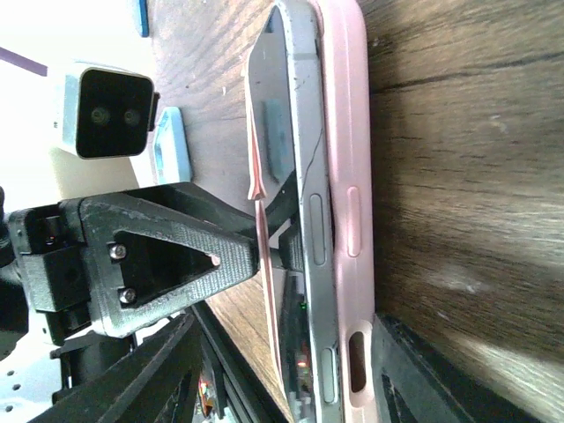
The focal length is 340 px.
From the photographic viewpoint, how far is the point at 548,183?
0.197 ft

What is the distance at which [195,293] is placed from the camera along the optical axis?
5.80 inches

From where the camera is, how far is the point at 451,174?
77 millimetres

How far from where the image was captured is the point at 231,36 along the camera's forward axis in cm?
17.9

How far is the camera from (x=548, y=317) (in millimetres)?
64

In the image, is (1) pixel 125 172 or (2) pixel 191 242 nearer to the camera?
(2) pixel 191 242

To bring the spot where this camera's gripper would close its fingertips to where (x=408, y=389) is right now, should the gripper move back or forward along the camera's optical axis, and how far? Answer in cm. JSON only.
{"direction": "back", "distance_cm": 2.7}

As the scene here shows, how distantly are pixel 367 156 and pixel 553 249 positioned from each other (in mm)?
41

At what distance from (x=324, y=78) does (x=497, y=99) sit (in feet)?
0.117

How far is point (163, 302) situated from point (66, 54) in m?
0.623

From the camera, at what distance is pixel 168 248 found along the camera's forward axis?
182mm

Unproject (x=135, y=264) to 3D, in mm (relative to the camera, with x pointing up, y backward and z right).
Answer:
(-25, -159, -67)

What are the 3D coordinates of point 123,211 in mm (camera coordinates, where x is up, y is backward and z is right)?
(0, -148, -68)

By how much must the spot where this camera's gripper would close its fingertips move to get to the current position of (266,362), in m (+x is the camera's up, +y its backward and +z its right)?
(-0.064, -0.128, -0.010)

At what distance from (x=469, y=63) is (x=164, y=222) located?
0.401ft

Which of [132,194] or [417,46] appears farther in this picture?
[132,194]

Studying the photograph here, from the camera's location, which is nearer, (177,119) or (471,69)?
(471,69)

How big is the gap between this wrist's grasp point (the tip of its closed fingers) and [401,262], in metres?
0.038

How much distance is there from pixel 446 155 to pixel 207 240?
98mm

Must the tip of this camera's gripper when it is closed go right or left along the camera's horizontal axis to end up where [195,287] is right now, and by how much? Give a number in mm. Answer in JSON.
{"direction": "left", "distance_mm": 38}

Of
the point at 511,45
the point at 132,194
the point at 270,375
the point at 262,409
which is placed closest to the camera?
the point at 511,45

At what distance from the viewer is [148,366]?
0.209 feet

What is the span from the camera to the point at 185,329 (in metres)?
0.082

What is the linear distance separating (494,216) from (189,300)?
0.395 feet

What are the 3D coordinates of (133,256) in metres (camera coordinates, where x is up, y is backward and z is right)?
(-0.021, -0.159, -0.068)

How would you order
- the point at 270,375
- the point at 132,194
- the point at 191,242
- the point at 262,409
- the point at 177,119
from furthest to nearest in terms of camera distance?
the point at 177,119, the point at 262,409, the point at 270,375, the point at 132,194, the point at 191,242

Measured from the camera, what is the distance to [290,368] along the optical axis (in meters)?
0.111
